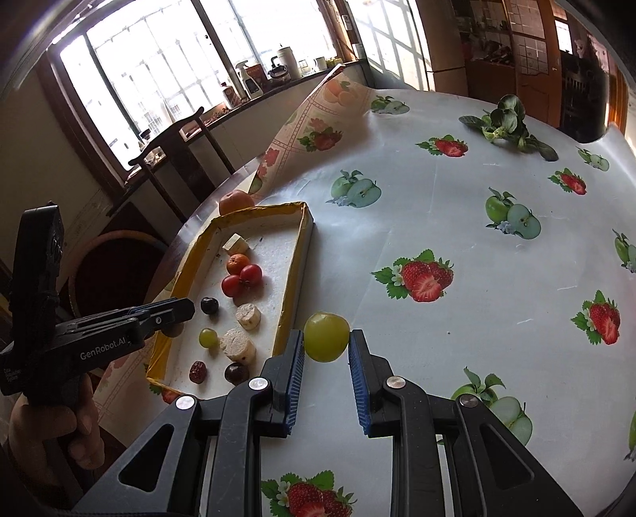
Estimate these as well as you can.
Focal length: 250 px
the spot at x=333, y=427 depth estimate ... 19.3 centimeters
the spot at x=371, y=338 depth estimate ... 24.1 centimeters
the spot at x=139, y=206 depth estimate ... 96.0 centimeters
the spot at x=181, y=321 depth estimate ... 17.7 centimeters
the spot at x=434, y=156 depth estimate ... 35.0 centimeters
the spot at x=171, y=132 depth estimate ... 86.3 centimeters
